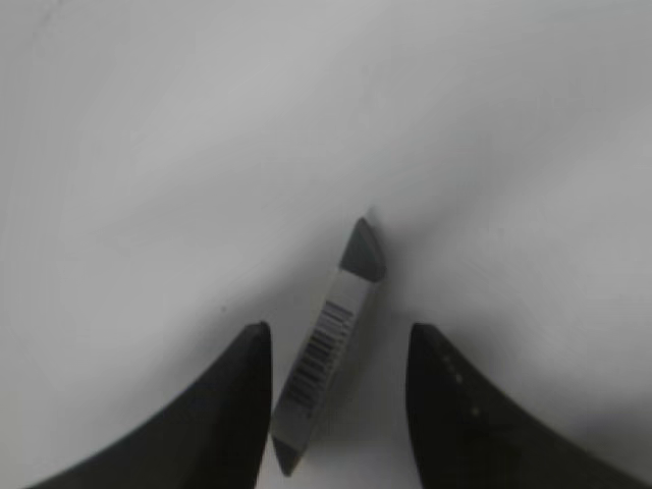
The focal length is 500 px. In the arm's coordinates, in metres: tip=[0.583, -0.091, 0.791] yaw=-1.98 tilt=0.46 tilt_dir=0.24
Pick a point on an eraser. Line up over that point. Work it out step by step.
Eraser: at (328, 351)
Spot straight below the gripper: (338, 373)
Error right in the picture ≈ -0.003 m
Error up in the picture ≈ 0.005 m
Picture right, in the arm's axes = (cos(yaw), sin(yaw)) = (cos(-1.98), sin(-1.98)) = (-0.398, -0.917)
Picture up, in the arm's axes = (-sin(yaw), cos(yaw)) = (0.917, -0.398)
Move = error right × picture right + error up × picture up = -0.003 × (-0.398, -0.917) + 0.005 × (0.917, -0.398) = (0.006, 0.001) m
Target = tip + move = (0.583, -0.091) + (0.006, 0.001) = (0.589, -0.090) m
Distance to move = √(0.006² + 0.001²) = 0.006 m
Lined up to begin with (within 0.02 m)? 0.006 < 0.02, so yes
